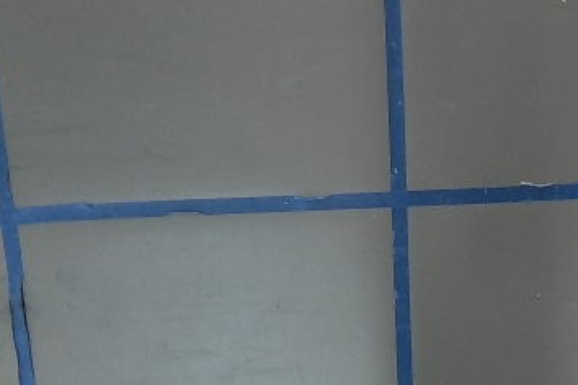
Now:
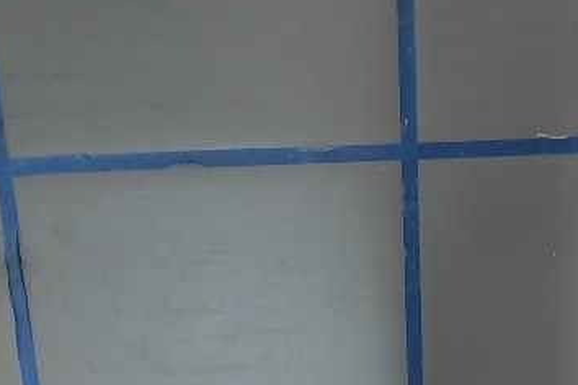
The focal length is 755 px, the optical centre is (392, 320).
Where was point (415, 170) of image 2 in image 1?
[405, 217]
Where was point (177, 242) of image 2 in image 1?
[175, 286]
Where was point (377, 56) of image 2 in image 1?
[368, 109]
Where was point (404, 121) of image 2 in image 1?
[393, 170]
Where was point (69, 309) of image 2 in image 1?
[70, 351]
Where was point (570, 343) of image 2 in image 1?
[556, 381]
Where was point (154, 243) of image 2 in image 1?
[153, 288]
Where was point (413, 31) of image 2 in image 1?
[402, 86]
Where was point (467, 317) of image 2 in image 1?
[456, 356]
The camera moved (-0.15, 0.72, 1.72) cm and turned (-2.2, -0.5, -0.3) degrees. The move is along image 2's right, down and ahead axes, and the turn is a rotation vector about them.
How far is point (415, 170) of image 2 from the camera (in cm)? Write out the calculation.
Same point in image 1: (405, 217)
Lens distortion: small
With the camera's turn undone = (405, 217) rotated by (2.2, 0.5, 0.3) degrees = (412, 187)
Parallax in y = 187 - 170 = 17 px
Pixels from centre = 187 - 320 = -133 px
Depth = (focal length · move down - pixels from centre · move ahead) / parallax = (755 · 0.72 - (-133) · 1.72) / 17 = (543.6 - (-228.76)) / 17 = 772.36 / 17 = 45.4 cm
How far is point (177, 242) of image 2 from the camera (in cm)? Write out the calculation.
Same point in image 1: (175, 286)
Lens distortion: small
With the camera's turn undone = (175, 286) rotated by (2.2, 0.5, 0.3) degrees = (182, 256)
Parallax in y = 256 - 242 = 14 px
Pixels from centre = 256 - 320 = -64 px
Depth = (focal length · move down - pixels from centre · move ahead) / parallax = (755 · 0.72 - (-64) · 1.72) / 14 = (543.6 - (-110.08)) / 14 = 653.68 / 14 = 46.7 cm
